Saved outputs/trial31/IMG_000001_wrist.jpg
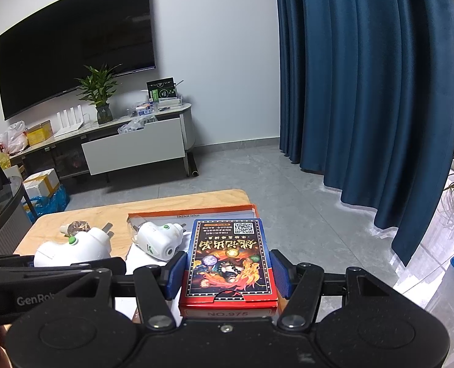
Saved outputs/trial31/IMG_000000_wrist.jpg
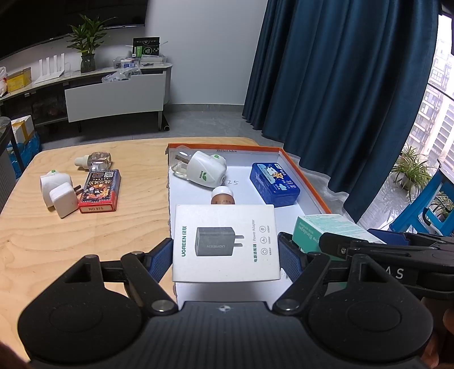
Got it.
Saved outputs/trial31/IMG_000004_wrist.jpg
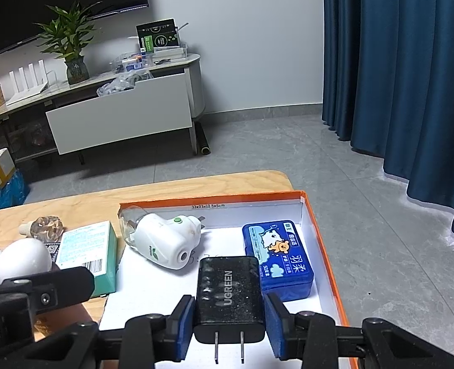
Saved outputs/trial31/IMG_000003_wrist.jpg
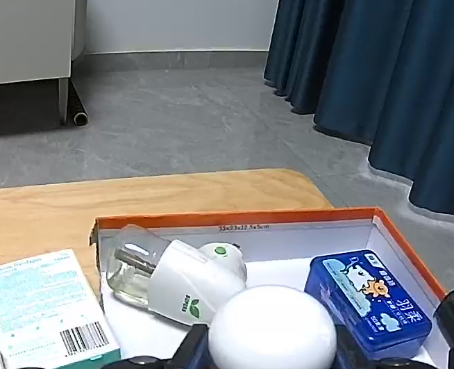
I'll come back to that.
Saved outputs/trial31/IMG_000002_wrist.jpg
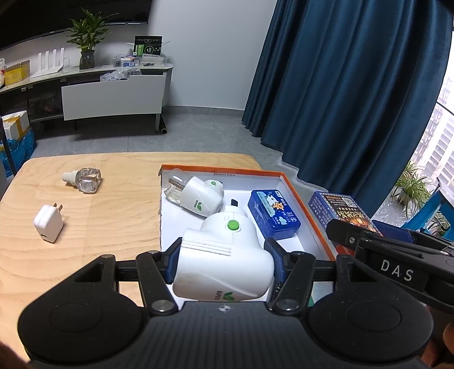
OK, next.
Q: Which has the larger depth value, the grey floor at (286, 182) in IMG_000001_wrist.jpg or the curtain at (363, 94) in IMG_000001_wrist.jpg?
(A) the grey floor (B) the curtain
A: A
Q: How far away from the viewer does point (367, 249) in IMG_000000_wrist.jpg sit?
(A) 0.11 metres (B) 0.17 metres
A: A
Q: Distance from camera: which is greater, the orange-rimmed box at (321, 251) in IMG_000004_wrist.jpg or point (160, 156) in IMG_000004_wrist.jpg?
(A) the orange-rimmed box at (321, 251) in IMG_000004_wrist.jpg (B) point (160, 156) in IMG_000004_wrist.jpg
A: B
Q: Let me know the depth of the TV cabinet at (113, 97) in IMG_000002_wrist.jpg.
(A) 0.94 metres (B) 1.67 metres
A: A
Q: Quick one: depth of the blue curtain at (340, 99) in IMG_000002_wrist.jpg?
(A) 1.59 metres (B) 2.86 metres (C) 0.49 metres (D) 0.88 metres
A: D
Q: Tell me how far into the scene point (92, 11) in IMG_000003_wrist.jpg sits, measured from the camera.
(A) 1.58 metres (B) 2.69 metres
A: A
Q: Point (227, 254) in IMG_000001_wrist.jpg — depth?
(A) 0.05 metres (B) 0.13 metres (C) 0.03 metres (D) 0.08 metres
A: B
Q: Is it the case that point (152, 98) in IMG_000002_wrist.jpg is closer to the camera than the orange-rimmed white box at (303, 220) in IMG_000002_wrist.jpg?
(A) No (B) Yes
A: A
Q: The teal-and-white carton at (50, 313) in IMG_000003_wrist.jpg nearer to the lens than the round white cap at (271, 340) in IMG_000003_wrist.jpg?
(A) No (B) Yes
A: A
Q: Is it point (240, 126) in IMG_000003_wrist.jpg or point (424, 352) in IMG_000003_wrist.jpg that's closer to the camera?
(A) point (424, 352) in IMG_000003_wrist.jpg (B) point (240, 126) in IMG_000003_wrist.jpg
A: A
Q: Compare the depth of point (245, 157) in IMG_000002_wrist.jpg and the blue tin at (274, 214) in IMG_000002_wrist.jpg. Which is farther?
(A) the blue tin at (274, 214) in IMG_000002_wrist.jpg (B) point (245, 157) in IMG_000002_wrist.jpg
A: B
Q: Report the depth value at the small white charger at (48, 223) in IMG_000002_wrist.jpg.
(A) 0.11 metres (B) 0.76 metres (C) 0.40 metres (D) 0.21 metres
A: D
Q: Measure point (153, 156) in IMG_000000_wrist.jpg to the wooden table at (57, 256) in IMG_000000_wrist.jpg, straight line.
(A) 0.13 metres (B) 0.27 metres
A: B
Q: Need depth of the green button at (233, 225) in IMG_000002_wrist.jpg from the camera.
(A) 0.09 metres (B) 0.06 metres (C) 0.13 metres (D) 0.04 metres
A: C
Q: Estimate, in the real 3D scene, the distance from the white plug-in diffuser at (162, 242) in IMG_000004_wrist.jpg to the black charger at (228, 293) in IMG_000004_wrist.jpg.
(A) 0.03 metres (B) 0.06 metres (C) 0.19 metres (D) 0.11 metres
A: C
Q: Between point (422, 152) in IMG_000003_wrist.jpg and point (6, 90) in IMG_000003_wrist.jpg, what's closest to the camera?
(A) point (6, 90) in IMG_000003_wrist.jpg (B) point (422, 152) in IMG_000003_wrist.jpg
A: B
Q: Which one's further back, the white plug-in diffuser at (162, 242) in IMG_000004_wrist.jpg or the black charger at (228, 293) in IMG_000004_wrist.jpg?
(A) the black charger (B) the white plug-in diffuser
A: B
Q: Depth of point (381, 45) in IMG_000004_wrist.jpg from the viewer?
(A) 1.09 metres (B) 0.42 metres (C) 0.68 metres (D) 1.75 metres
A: A
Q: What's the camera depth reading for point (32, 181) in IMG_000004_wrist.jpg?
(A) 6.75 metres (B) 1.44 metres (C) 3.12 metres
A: B
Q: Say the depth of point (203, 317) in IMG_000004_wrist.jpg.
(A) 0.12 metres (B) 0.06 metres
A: A
